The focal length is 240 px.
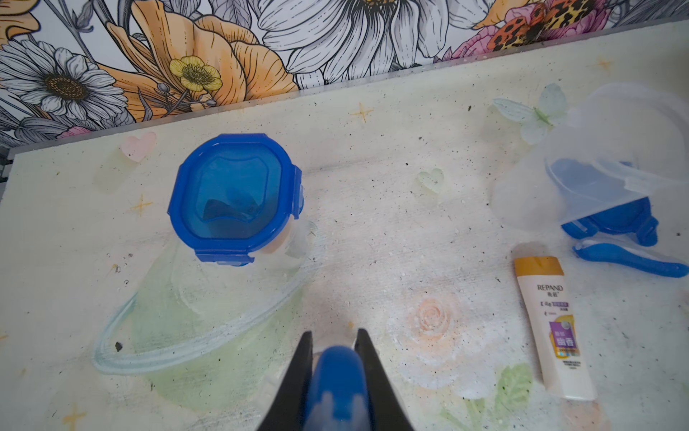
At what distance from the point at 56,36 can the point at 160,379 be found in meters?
0.374

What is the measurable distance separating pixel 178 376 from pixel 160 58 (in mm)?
360

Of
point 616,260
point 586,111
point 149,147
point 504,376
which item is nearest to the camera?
point 586,111

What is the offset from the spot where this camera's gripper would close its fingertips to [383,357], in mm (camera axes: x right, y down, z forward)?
(48, 94, 155)

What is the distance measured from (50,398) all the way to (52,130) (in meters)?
0.355

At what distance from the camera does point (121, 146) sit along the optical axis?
358 millimetres

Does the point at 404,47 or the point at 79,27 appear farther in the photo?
the point at 404,47

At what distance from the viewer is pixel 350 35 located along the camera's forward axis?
34.1cm

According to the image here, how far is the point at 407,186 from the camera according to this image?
0.316 meters

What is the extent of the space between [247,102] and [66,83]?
0.737 feet

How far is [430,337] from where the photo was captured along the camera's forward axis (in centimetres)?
25.5

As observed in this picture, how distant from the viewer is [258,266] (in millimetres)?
289

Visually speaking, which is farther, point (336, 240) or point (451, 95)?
point (451, 95)

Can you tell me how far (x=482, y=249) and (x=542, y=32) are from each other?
1.255ft

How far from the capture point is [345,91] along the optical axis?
37.5 centimetres

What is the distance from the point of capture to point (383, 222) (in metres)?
0.300

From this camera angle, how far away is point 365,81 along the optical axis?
0.396 metres

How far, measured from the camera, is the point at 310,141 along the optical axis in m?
0.347

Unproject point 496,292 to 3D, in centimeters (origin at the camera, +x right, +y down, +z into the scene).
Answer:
(17.7, 8.6, 26.7)

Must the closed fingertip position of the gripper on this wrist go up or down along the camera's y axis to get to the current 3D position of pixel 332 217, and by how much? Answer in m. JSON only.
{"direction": "up", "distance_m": 0.040}

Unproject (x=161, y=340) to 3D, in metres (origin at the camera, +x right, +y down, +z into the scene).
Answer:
(-0.192, 0.136, 0.265)

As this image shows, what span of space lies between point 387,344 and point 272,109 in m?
0.336

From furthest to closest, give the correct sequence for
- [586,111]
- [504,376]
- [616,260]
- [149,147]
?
[149,147], [616,260], [504,376], [586,111]

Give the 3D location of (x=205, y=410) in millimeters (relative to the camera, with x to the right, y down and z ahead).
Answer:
(-132, 189, 242)

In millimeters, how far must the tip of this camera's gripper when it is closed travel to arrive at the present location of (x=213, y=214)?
113

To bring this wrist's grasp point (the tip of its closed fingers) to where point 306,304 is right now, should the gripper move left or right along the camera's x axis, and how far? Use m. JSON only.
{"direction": "left", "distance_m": 0.035}

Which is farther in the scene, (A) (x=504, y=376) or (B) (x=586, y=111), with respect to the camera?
(A) (x=504, y=376)
